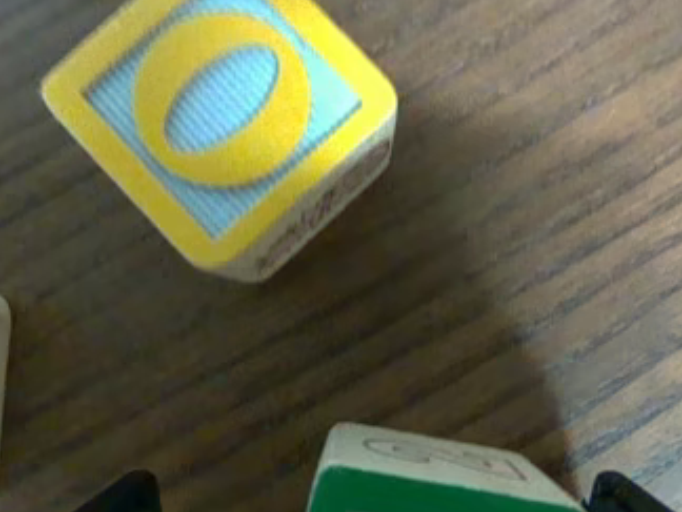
Say how far the surface at x=455, y=62 is from the surface at x=299, y=175. Roughly is fine. 4 cm or so.
depth from camera for the surface at x=455, y=62
Roughly is fine. 11 cm, roughly.
Please tell me the depth of the surface at x=651, y=222 as seen from the camera. Roughly is fine. I'd say 10 cm.
How far is the surface at x=299, y=175 from me, looking through this camera? Roughly is fine. It's roughly 8 cm from the lens.
Next: the surface at x=312, y=171 or the surface at x=272, y=336, which is closer to the camera? Looks like the surface at x=312, y=171.
camera to the surface at x=552, y=230 distance pls
Roughly is fine. The camera is 11 cm from the surface at x=552, y=230.
Quick sanity check: the surface at x=74, y=331 more than 8 cm out from the camera? Yes
